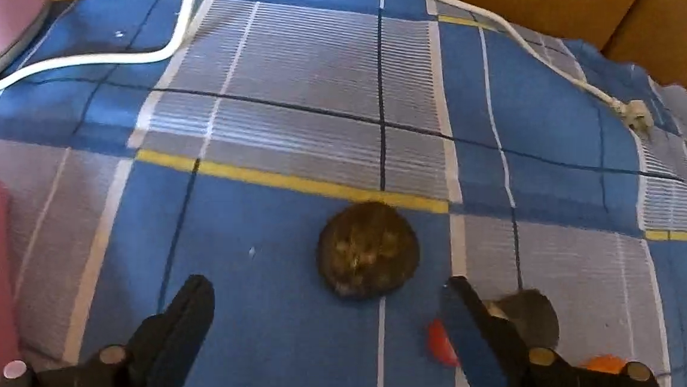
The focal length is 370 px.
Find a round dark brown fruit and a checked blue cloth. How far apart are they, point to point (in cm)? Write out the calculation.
Round dark brown fruit: pixel (368, 257), depth ~ 14.2 cm
Checked blue cloth: pixel (268, 362), depth ~ 13.3 cm
Difference across the image ~ 5.8 cm
Depth difference = 14.2 - 13.3 = 0.9 cm
Total distance = sqrt(difference across the image**2 + depth difference**2) = sqrt(5.8**2 + 0.9**2) = 5.9 cm
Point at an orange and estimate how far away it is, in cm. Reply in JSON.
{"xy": [601, 362], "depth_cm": 12.2}
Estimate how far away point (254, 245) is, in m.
0.157
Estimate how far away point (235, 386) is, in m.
0.125
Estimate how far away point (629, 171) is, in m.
0.204
